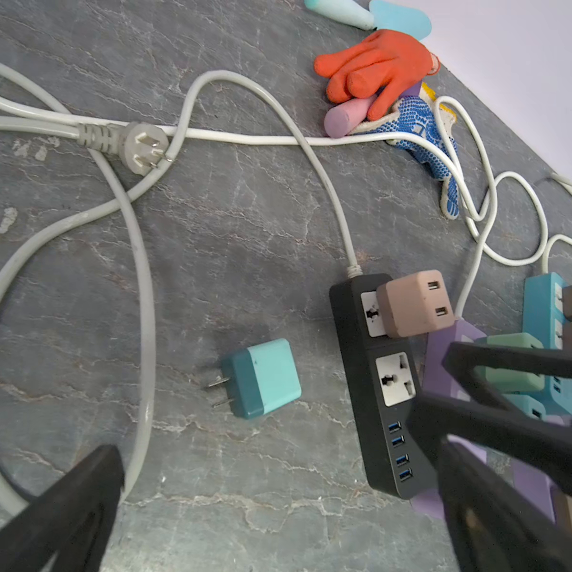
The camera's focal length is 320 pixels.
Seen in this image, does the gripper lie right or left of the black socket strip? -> left
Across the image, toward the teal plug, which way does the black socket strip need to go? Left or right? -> left
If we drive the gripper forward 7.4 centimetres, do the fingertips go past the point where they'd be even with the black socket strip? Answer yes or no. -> no
